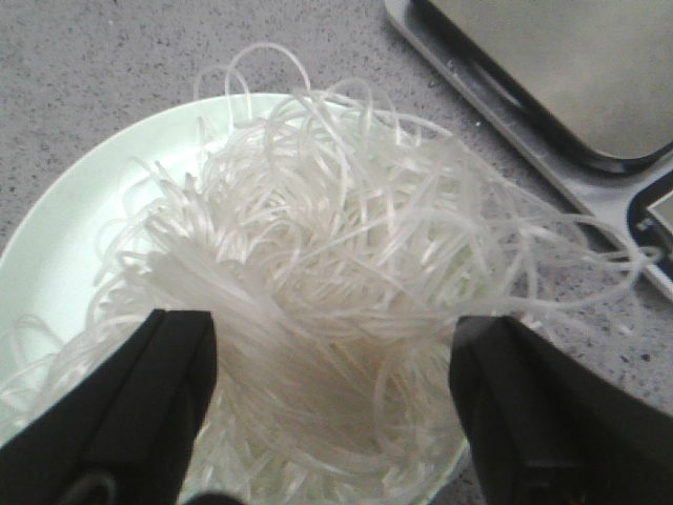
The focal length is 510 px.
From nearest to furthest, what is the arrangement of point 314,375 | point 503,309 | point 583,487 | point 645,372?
point 583,487 < point 314,375 < point 503,309 < point 645,372

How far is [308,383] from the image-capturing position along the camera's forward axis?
13.0cm

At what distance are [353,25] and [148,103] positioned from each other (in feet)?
0.38

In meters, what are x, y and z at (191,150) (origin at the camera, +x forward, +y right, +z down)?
(0.233, -0.066, -0.035)

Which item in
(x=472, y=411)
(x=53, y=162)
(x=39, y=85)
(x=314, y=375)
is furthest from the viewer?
(x=39, y=85)

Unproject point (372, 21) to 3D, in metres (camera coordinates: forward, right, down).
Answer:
(0.278, 0.019, -0.111)

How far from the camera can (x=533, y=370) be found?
0.299 ft

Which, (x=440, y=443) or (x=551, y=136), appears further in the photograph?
(x=551, y=136)

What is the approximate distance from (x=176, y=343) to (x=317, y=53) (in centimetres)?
20.6

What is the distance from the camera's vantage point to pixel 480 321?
10.8 centimetres

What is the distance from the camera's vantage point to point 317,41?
0.27m

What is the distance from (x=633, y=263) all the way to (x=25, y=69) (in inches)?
11.81

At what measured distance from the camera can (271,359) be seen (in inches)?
5.14

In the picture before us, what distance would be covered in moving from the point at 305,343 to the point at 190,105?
14.0cm

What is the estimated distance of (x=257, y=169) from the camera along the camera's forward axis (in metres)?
0.17

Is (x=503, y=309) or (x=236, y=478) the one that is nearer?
(x=236, y=478)

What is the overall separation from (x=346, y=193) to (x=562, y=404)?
3.47 inches

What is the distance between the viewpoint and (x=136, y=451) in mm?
71

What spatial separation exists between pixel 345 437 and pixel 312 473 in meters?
0.01

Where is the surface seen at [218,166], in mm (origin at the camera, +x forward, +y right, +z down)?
(178, -41, -22)

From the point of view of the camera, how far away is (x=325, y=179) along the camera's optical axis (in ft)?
0.52

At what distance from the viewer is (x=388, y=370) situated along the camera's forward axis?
132 mm

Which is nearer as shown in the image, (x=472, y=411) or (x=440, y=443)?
(x=472, y=411)
